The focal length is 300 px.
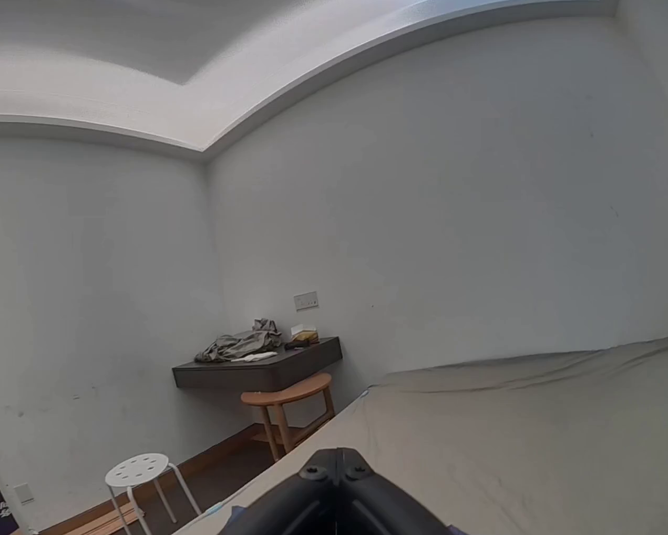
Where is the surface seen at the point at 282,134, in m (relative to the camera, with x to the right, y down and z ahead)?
(-0.353, -0.935, 1.965)

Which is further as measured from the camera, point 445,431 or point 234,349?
point 234,349

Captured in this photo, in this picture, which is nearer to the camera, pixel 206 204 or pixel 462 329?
pixel 462 329

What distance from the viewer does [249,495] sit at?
0.604m

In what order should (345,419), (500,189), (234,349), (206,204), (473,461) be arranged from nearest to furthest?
(473,461)
(345,419)
(500,189)
(234,349)
(206,204)

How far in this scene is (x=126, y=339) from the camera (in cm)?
150.4

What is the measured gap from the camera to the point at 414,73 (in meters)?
1.511

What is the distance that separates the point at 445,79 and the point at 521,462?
1789mm

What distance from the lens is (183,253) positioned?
2.018m

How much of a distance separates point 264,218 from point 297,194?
30.6 cm

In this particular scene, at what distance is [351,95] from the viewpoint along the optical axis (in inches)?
67.35

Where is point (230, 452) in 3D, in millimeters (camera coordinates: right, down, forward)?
(-777, 1323, 1809)

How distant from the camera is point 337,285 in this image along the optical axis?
1.754 m

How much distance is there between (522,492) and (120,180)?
2.512 meters

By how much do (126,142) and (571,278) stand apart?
281.1cm

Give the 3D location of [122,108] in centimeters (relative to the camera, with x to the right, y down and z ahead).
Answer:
(-150.5, -123.8, 165.3)

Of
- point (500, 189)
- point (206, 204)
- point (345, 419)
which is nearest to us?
point (345, 419)

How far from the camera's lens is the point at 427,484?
0.536 metres

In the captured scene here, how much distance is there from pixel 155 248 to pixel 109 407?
1081 mm

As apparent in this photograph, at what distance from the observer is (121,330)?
1.490 meters

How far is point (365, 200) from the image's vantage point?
166.7 cm

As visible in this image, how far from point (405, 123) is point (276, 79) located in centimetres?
102.7

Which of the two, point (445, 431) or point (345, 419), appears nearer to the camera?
point (445, 431)
